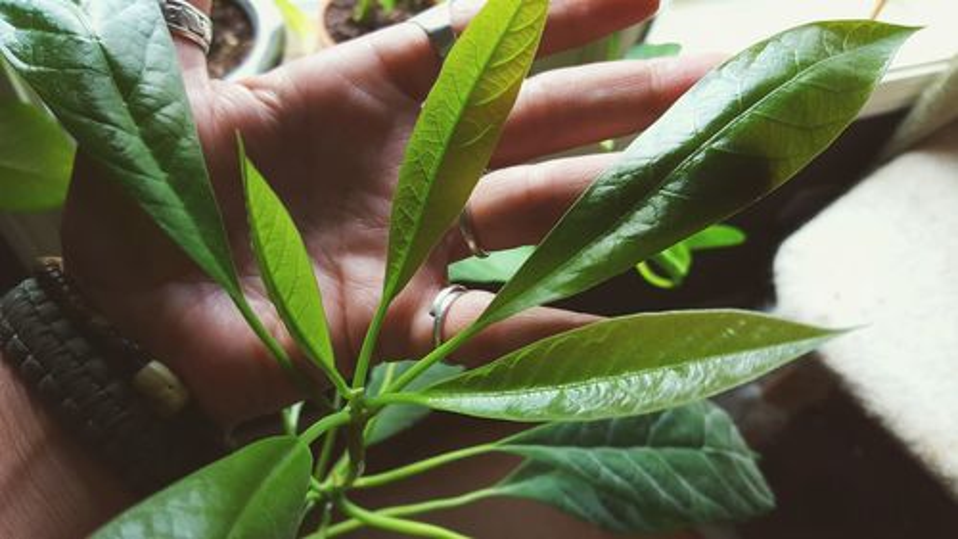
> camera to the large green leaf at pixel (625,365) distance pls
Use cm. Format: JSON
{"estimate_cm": 30.5}
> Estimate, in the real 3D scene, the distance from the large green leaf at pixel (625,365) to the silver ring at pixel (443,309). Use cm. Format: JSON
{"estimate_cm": 9.2}
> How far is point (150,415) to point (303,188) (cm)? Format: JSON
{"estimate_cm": 9.0}
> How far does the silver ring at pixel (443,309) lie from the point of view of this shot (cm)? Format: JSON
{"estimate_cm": 38.3}
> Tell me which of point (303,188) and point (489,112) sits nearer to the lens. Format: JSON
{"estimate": "point (489,112)"}
